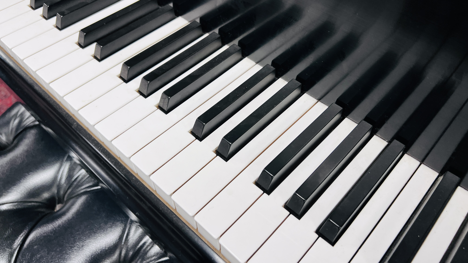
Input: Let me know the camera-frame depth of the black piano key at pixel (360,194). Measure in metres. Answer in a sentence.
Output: The camera is 0.306 meters from the black piano key at pixel (360,194).
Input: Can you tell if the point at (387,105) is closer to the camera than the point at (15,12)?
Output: yes
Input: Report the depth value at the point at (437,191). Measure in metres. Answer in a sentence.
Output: The camera is 0.312 meters from the point at (437,191).
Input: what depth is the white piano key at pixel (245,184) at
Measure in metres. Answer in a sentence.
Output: Its depth is about 0.316 meters.
